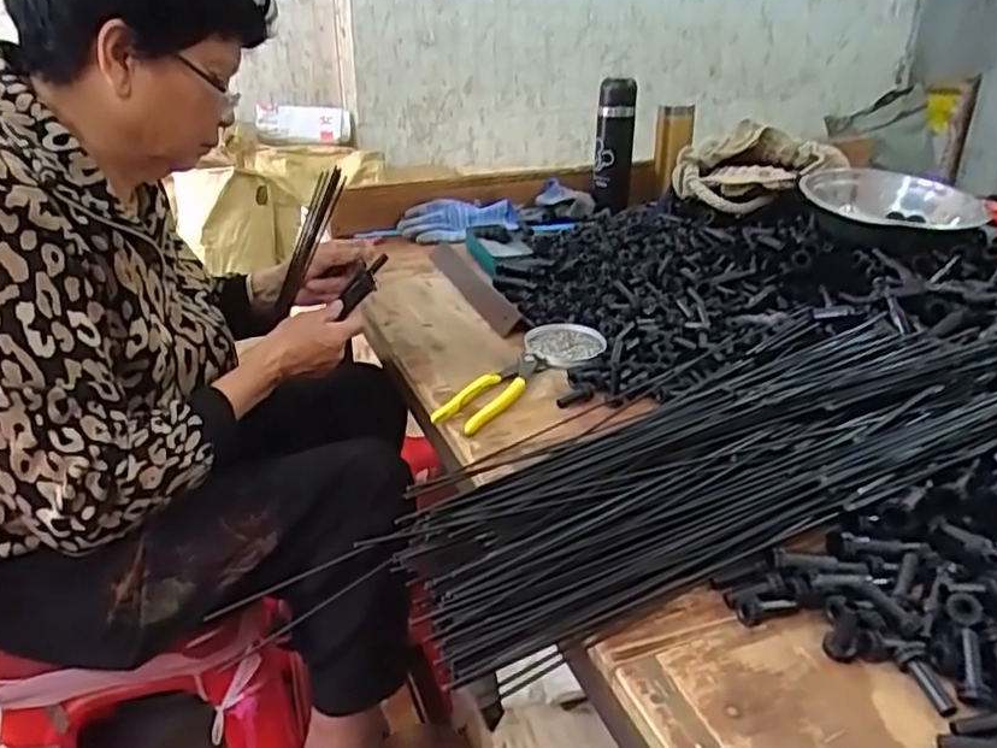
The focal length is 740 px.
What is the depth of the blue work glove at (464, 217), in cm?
123.2
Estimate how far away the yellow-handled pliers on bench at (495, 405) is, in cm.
75.3
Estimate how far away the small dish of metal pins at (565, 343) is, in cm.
84.3
